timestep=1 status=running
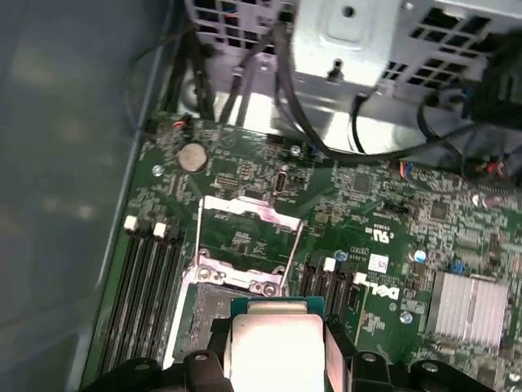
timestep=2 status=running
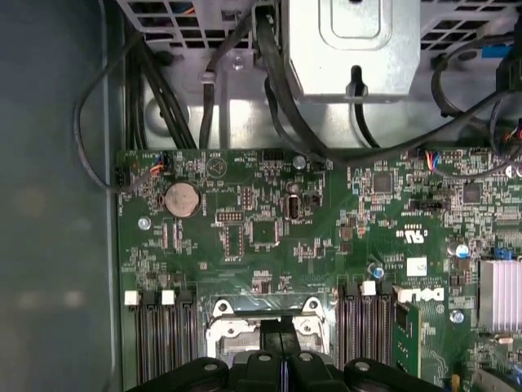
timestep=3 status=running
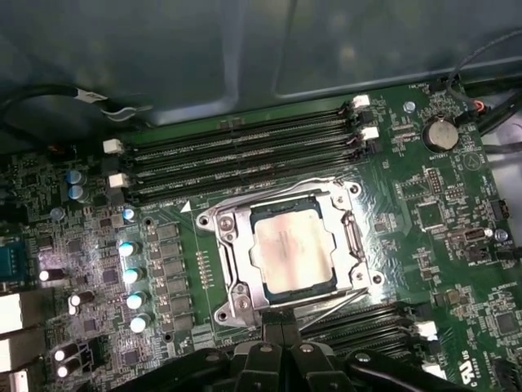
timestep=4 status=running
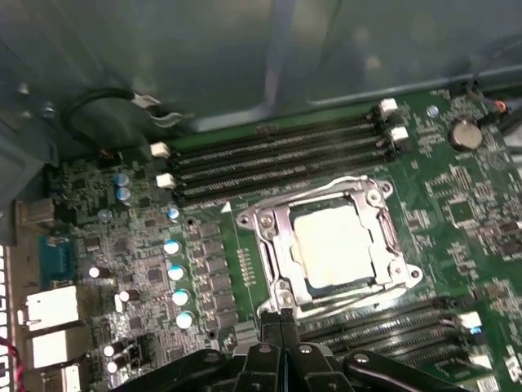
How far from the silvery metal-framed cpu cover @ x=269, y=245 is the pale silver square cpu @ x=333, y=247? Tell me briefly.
~0.04 metres

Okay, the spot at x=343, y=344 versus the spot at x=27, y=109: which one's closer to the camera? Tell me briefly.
Closer: the spot at x=27, y=109

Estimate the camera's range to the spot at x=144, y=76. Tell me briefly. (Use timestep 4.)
The depth is 0.16 metres.

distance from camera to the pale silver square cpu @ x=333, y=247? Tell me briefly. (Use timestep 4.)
Somewhere near 0.19 metres.

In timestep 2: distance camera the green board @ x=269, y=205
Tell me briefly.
Roughly 0.20 metres.

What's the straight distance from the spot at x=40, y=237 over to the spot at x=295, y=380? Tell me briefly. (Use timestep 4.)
Best guess: 0.16 metres.

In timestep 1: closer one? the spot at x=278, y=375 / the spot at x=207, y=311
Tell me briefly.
Going with the spot at x=278, y=375.

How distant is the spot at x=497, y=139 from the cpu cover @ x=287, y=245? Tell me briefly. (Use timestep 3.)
0.18 metres or so.

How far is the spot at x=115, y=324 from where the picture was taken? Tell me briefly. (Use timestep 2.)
0.19 metres, roughly.

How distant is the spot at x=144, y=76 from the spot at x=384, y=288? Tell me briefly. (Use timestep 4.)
~0.18 metres

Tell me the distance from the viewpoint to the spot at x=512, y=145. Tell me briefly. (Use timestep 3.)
I'd estimate 0.23 metres.

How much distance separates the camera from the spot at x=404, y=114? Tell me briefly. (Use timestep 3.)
The camera is 0.21 metres from the spot at x=404, y=114.

